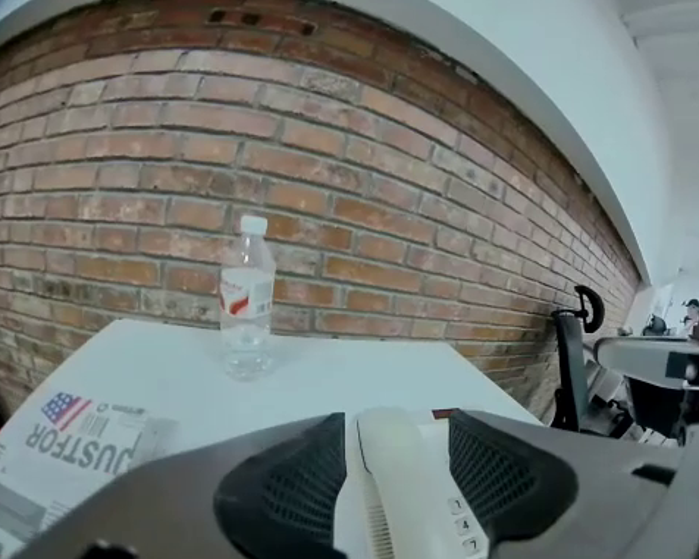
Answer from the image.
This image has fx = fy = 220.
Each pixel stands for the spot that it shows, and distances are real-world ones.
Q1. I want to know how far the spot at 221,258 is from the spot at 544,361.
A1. 51.2 in

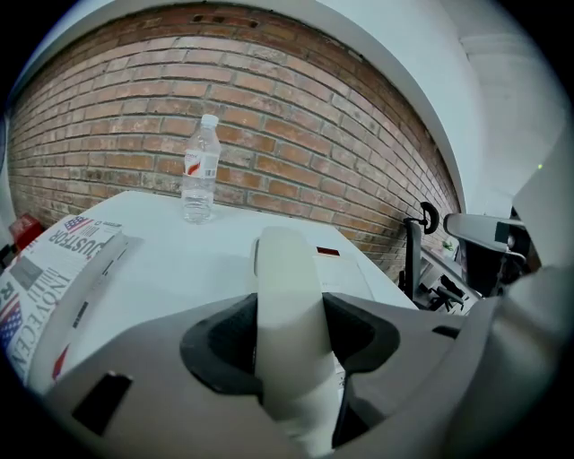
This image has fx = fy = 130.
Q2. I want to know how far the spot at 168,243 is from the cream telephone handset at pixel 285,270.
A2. 9.3 in

